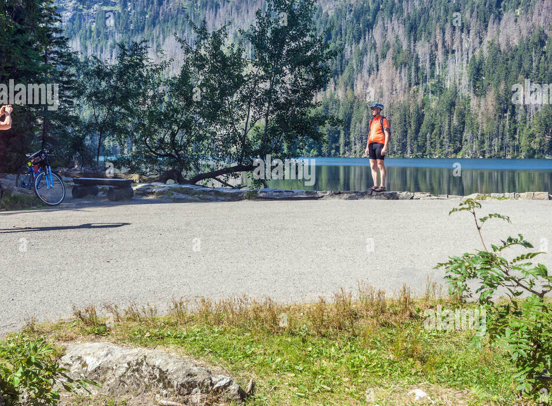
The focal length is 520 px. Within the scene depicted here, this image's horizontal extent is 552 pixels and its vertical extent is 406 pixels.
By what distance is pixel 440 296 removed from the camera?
6.19 m

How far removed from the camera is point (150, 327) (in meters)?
5.11

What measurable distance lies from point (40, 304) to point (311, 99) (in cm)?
2321

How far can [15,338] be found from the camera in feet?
15.6

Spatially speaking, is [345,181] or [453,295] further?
[345,181]

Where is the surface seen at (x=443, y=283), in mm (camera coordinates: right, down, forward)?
(2244, 1080, 6967)

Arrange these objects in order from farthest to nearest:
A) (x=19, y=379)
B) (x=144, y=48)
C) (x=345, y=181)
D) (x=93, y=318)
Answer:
(x=345, y=181) → (x=144, y=48) → (x=93, y=318) → (x=19, y=379)

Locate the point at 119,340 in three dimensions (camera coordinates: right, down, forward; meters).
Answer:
(-1.44, 1.27, 4.83)

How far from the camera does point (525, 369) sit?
367 centimetres

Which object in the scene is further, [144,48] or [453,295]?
[144,48]

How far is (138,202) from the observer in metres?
17.5

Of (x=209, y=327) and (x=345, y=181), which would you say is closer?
(x=209, y=327)

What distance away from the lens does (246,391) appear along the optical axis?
3989 mm

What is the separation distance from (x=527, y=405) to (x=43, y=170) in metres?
15.9

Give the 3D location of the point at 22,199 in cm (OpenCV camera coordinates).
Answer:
(-756, -10, 1568)

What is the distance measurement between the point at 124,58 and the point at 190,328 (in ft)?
106

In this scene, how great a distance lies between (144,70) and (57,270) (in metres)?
28.9

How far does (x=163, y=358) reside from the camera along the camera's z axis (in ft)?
13.5

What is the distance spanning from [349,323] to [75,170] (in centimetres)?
3667

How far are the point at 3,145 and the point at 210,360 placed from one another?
2664 cm

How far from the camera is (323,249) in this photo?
9.39 metres

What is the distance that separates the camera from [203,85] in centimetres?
2751

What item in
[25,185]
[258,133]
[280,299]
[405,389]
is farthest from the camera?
[258,133]
